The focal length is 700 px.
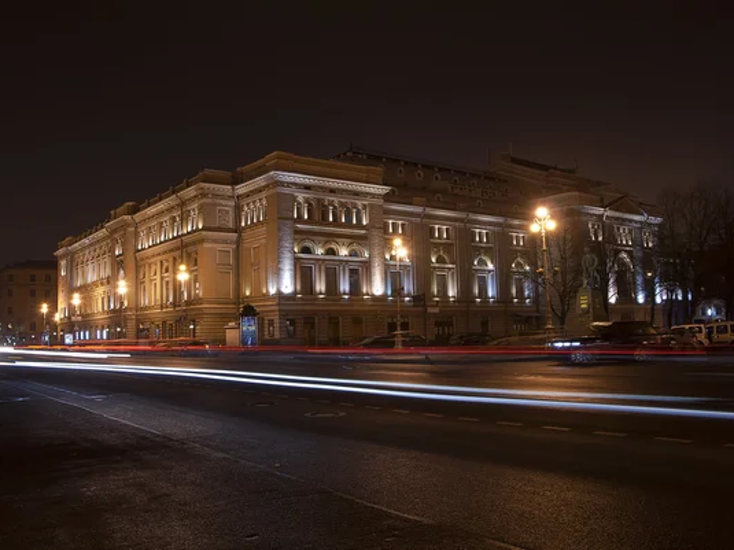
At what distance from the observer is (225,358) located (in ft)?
169

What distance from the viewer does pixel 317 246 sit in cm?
7325

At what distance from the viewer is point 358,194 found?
7647 centimetres

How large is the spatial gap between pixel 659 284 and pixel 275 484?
70.4 m

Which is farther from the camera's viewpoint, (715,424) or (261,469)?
(715,424)

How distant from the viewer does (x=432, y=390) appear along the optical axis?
21.7 metres

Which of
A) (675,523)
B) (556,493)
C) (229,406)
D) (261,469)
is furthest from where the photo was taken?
(229,406)

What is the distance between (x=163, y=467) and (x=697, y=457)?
25.9 ft

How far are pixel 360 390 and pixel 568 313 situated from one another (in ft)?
201

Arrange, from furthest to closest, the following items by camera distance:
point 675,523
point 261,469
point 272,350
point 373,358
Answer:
point 272,350, point 373,358, point 261,469, point 675,523

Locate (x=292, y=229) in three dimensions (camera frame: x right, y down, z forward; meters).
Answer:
(-7.44, -4.54, 70.92)

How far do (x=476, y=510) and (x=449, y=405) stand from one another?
33.6ft

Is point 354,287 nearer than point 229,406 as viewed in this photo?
No

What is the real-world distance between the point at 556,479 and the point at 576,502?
3.91ft

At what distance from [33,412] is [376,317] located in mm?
57488

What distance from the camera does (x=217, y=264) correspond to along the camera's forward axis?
249 ft

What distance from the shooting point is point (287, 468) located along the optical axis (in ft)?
34.0

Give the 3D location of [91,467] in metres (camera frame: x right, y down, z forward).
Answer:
(-4.24, 2.96, 10.93)

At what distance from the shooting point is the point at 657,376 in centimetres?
2470

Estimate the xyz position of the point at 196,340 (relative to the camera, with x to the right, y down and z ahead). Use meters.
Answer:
(-16.68, 6.46, 69.48)

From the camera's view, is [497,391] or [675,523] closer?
[675,523]

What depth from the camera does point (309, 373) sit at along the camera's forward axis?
3172cm

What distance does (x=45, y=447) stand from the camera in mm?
12911
